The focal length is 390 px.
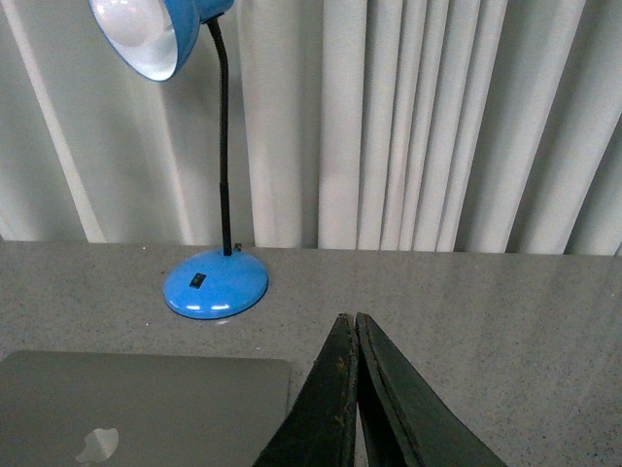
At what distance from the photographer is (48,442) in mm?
333

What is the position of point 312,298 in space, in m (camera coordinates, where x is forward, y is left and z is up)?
(0.509, -0.001, -0.079)

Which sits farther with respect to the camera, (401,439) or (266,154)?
(266,154)

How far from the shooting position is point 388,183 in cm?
54.7

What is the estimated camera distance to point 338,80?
1.538 feet

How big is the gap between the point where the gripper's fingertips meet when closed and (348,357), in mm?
23

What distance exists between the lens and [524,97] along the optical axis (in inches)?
19.03

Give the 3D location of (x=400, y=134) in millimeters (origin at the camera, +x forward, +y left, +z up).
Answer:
(500, -115, 134)

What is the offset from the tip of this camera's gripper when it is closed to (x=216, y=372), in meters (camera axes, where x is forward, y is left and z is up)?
(0.295, 0.106, -0.115)

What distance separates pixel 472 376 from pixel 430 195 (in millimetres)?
256

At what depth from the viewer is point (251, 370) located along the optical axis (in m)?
0.397

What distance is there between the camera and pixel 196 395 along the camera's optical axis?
371 mm

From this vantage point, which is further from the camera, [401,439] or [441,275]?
[441,275]

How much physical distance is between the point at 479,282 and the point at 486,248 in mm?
97

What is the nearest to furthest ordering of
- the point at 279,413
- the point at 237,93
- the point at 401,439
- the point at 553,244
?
the point at 401,439 < the point at 279,413 < the point at 237,93 < the point at 553,244

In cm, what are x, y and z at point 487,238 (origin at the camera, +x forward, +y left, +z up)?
(60.4, -27.6, -0.1)

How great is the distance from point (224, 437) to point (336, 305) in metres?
0.214

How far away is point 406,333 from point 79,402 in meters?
0.348

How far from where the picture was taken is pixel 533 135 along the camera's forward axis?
0.498 meters

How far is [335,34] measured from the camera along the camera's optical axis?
44.5 centimetres

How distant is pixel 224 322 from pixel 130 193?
0.293 meters

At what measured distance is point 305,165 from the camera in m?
0.570

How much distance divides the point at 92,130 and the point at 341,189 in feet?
1.185

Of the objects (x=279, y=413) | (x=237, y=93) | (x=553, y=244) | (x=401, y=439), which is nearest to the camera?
(x=401, y=439)

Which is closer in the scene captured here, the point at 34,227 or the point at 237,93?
the point at 237,93

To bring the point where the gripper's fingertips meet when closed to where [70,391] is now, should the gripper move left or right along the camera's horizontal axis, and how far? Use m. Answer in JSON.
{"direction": "left", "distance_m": 0.244}

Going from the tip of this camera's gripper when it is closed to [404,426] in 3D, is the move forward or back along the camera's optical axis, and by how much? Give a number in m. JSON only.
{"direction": "back", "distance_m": 0.038}
